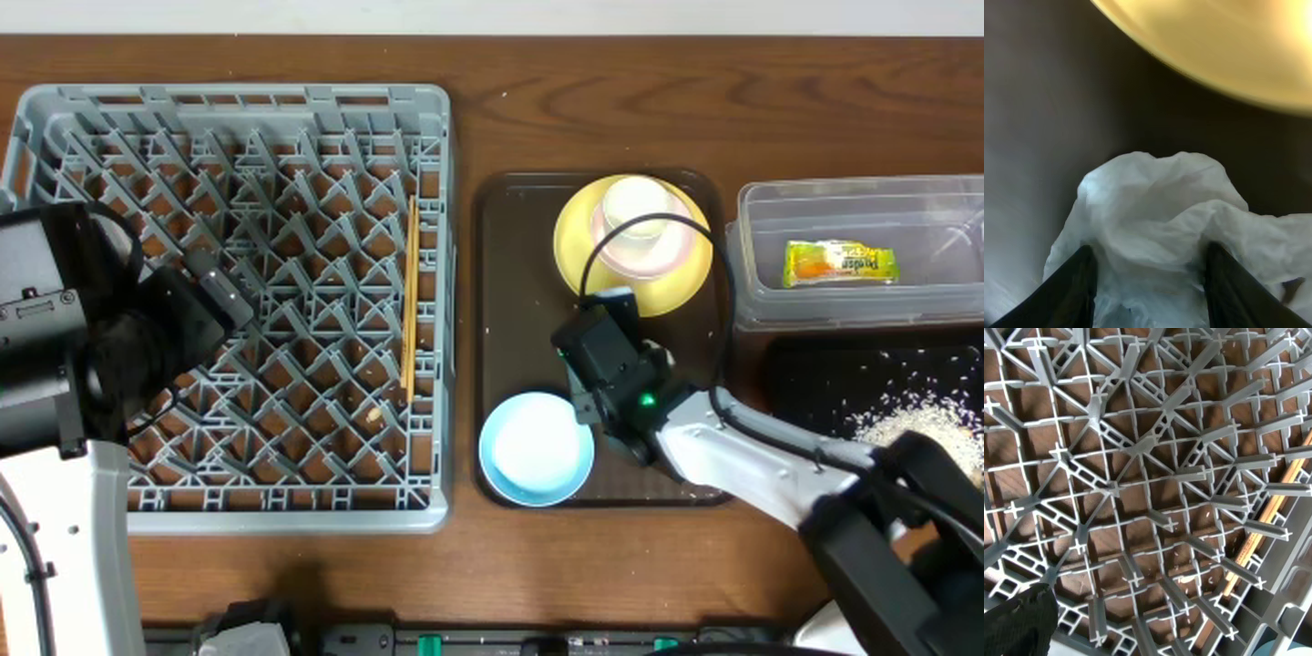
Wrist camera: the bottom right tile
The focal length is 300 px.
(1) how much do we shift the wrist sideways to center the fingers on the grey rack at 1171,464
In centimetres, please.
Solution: 2.1 centimetres left.
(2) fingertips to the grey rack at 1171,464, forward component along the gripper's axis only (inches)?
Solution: 9.4 inches.
